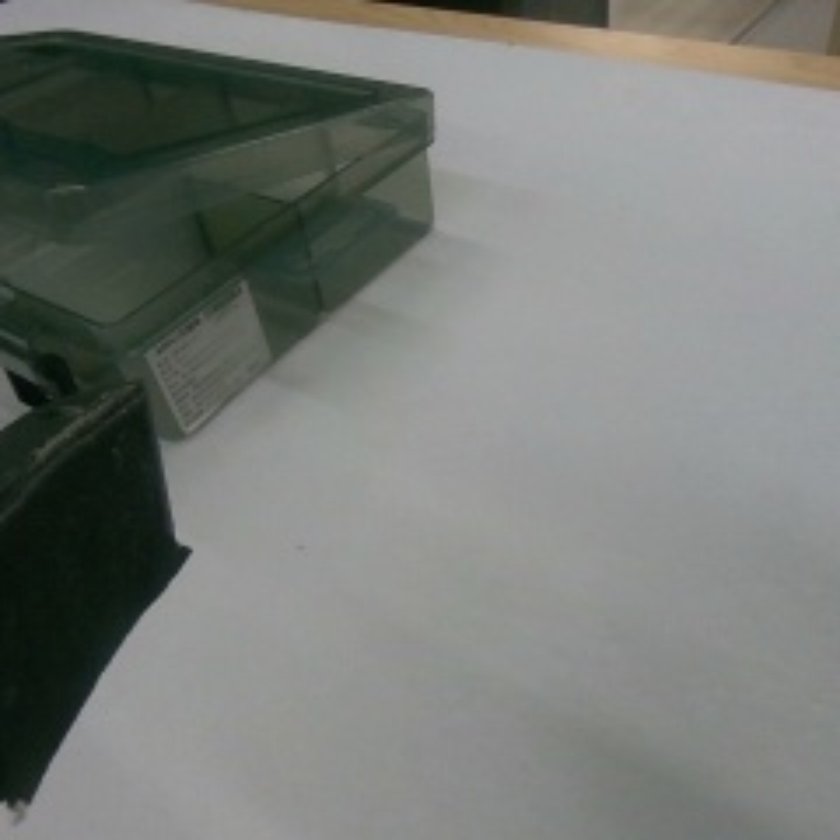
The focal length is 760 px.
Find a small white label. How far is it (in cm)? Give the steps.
Location: (208, 358)
Opposite edges: (166, 393), (258, 322)
Span in pixels = sqrt((258 - 166)^2 + (393 - 322)^2) = 116 px
Actual span: about 3.3 cm
Depth = focal length * actual span / span in pixels = 760 * 3.3 / 116 = 21.6 cm
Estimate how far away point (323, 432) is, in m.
0.21
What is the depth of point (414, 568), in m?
0.17
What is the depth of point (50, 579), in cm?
6.8
